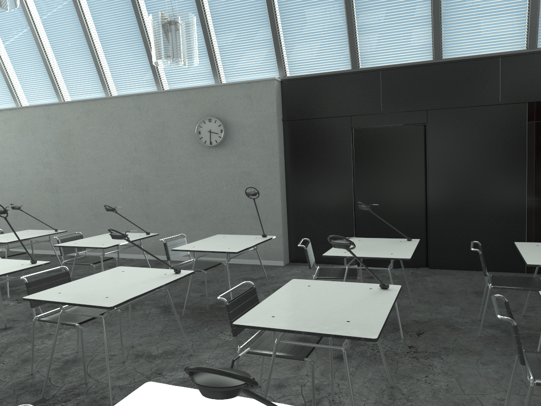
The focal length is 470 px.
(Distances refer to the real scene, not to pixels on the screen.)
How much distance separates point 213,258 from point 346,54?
337 centimetres

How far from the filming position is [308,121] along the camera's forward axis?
6.31 m

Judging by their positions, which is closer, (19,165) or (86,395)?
(86,395)

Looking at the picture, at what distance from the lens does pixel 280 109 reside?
6389mm

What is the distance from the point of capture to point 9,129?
8098mm

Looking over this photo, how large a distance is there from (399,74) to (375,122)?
645 millimetres

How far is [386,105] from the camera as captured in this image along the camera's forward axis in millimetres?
5889

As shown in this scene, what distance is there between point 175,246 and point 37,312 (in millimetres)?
1539

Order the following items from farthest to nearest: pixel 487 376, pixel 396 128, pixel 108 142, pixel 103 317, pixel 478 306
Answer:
pixel 108 142 > pixel 396 128 > pixel 478 306 > pixel 487 376 > pixel 103 317

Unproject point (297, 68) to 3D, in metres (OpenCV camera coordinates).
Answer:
(0.36, -1.81, 6.30)

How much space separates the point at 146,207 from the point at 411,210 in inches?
154

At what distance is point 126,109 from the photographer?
23.4 ft

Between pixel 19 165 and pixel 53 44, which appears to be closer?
pixel 53 44

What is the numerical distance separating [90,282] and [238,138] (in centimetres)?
365

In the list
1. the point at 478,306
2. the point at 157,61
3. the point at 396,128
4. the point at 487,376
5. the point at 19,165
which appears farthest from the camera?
the point at 19,165

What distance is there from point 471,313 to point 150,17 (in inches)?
147

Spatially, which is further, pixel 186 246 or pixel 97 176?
pixel 97 176

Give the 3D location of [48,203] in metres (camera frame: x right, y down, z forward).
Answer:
(-3.75, 0.01, 7.94)

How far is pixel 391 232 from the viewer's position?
5958 millimetres

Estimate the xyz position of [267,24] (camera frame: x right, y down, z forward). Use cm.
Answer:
(-4, -236, 619)

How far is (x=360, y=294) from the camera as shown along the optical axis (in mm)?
2691

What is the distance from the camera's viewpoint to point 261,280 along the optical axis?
5.70 meters

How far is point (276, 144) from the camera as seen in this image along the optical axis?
20.6 ft
